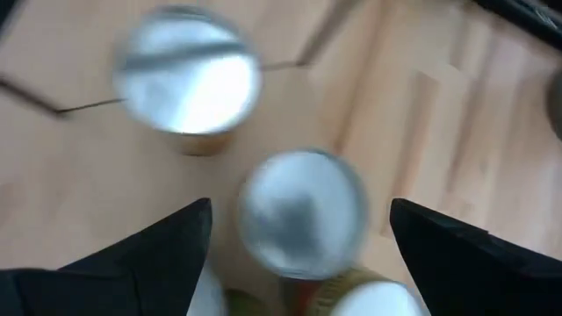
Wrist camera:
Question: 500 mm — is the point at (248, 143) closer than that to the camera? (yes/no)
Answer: yes

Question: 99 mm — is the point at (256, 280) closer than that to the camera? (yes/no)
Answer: no

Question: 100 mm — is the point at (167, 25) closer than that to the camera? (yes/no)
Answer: no

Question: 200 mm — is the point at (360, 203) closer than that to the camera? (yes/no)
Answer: yes

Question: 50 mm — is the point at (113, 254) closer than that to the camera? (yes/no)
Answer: no

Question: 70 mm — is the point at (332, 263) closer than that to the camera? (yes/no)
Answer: no

